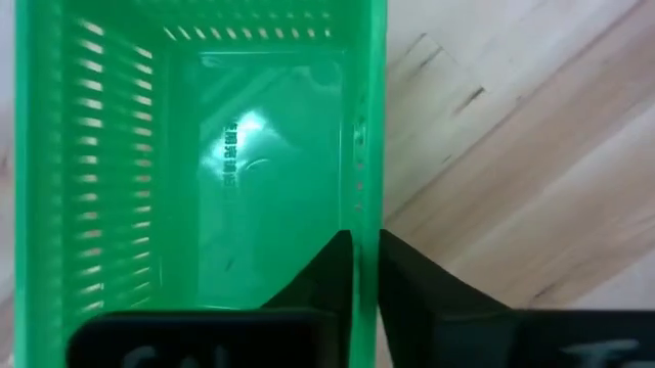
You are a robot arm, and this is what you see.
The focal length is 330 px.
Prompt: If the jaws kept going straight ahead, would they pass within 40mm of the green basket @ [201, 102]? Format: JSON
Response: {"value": false}

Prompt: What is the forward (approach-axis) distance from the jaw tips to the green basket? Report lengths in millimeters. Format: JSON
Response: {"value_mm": 79}

